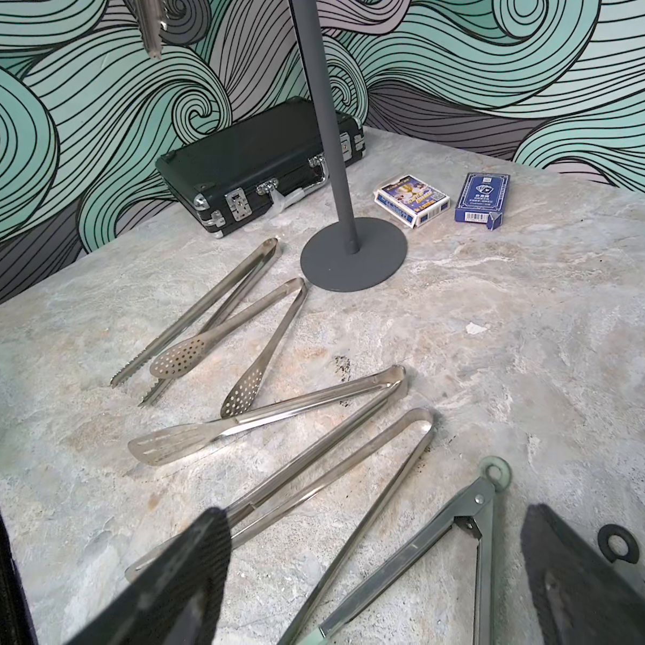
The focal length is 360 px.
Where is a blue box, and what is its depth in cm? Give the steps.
Pixel: (482, 198)
Endpoints: (460, 194), (504, 203)
Apparent span = √((504 − 460)² + (203 − 194)²) = 45 px
Real span ≈ 6.2 cm
Distance from the camera = focal length × real span ÷ apparent span = 360 × 6.2 ÷ 45 = 49.6 cm
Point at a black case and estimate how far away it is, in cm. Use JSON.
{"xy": [221, 173], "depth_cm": 54.8}
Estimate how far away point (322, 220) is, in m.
0.56
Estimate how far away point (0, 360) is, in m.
0.46
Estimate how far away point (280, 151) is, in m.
0.57
